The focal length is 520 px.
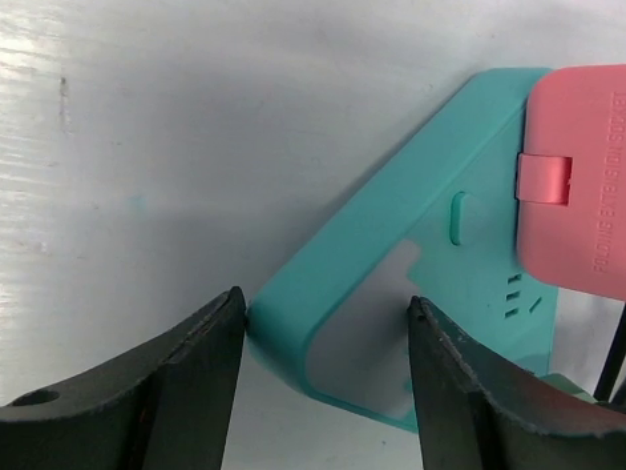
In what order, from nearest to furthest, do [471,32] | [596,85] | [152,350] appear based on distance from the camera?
1. [152,350]
2. [596,85]
3. [471,32]

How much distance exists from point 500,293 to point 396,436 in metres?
0.08

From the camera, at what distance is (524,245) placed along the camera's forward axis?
16.7cm

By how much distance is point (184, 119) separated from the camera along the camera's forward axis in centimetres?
15.8

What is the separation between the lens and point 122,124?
0.15 meters

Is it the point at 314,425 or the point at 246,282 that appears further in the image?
the point at 314,425

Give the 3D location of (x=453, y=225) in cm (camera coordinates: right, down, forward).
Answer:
(4.2, -0.3, 15.2)

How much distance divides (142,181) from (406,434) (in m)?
0.15

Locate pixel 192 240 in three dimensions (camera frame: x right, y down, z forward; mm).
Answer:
(-38, 2, 167)

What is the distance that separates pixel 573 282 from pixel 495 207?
3.3 cm

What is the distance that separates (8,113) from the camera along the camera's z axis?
142 mm

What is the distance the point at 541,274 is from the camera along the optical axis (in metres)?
0.16

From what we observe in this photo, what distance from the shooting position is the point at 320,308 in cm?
13.7

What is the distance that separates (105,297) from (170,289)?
0.75 inches

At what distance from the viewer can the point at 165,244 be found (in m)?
0.16

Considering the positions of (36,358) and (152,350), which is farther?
(36,358)

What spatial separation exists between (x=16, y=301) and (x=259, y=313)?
7.1cm

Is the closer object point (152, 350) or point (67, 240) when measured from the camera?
point (152, 350)

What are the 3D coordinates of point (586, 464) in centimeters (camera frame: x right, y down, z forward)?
(2.4, 2.0, 4.4)

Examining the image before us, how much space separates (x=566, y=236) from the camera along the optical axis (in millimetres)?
154

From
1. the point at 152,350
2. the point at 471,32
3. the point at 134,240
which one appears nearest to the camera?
the point at 152,350

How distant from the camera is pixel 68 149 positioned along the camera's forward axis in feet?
0.49

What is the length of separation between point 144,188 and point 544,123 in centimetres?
12.2
